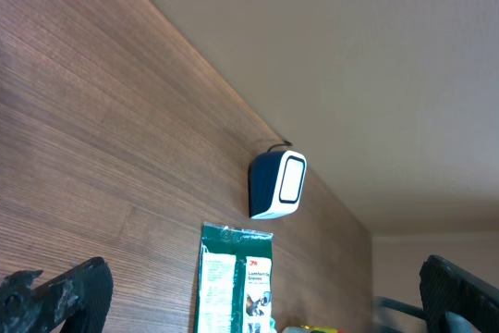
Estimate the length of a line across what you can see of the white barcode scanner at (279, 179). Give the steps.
Actual span: about 9.9 cm
Opposite edges: (249, 179), (303, 179)
Apparent span = 303 - 249 = 54 px
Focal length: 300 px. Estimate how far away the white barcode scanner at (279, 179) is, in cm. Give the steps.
Depth = focal length * actual span / apparent span = 300 * 9.9 / 54 = 55.0 cm
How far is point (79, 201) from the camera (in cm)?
30.9
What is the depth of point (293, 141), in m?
0.680
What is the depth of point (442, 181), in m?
0.733
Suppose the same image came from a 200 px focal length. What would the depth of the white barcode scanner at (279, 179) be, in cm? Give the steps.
Depth = focal length * actual span / apparent span = 200 * 9.9 / 54 = 36.7 cm
